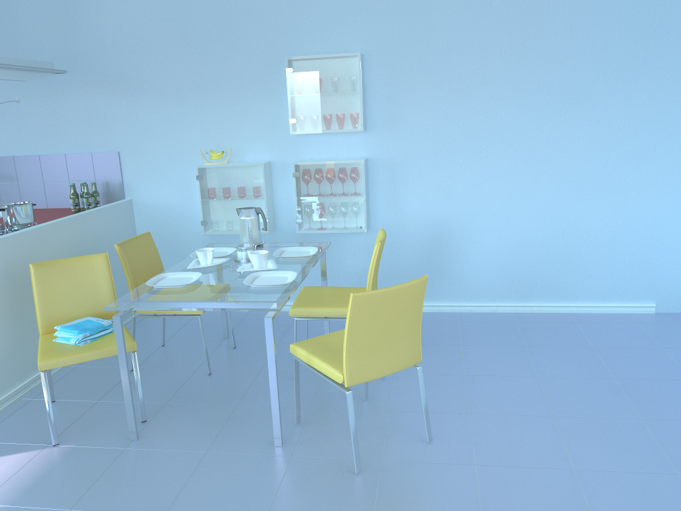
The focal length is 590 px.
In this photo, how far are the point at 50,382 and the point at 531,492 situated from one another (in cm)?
221

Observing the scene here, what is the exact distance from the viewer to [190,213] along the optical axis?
4000mm

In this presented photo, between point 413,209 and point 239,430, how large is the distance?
1.85m

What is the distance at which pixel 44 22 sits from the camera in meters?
3.84

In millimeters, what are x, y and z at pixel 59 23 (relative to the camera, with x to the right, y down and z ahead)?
(-1821, -1502, 3822)

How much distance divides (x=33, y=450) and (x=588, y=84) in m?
3.41

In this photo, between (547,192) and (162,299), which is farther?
(547,192)

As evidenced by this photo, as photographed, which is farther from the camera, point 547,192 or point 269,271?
point 547,192

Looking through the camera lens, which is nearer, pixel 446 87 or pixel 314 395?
pixel 314 395

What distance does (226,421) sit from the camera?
2.62 meters

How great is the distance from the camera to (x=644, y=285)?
3660 mm

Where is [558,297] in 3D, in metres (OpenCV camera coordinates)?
(1.39, 0.26, 3.76)

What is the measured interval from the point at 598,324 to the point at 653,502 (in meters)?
1.71

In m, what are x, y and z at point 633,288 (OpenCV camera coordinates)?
(1.83, 0.21, 3.68)

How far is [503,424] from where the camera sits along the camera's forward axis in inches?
97.7

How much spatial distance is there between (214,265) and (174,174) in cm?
128

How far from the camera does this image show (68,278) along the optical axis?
2780 millimetres

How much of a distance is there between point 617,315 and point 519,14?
6.27 feet

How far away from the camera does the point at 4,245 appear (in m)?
2.84

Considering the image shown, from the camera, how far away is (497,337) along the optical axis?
3424mm

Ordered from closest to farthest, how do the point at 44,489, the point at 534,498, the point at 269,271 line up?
the point at 534,498 → the point at 44,489 → the point at 269,271

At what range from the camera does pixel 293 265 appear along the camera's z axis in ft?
9.50

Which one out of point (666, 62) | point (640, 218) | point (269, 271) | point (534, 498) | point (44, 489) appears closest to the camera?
point (534, 498)
